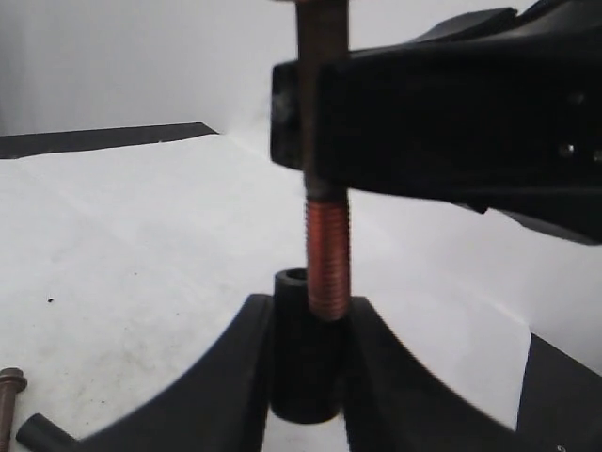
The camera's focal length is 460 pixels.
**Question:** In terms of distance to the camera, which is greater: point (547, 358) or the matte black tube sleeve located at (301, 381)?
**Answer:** Point (547, 358) is the farther one.

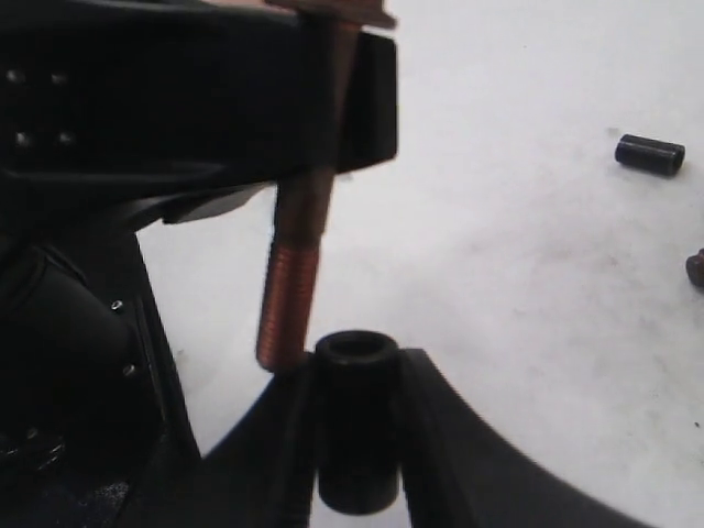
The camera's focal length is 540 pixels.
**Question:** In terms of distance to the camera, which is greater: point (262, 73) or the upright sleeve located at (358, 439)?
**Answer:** The upright sleeve located at (358, 439) is the farther one.

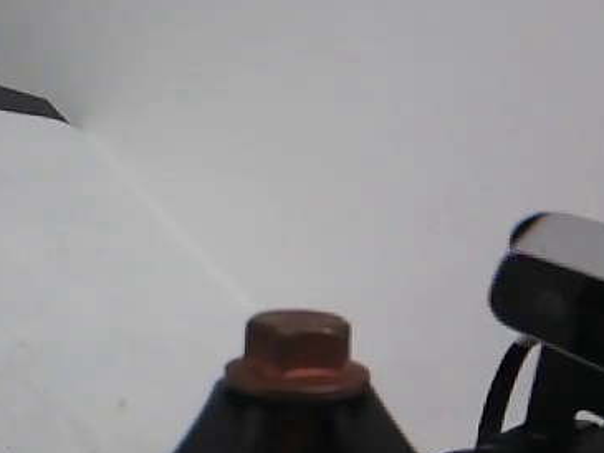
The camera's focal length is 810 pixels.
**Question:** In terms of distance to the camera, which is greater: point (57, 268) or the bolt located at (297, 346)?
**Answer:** Point (57, 268) is the farther one.

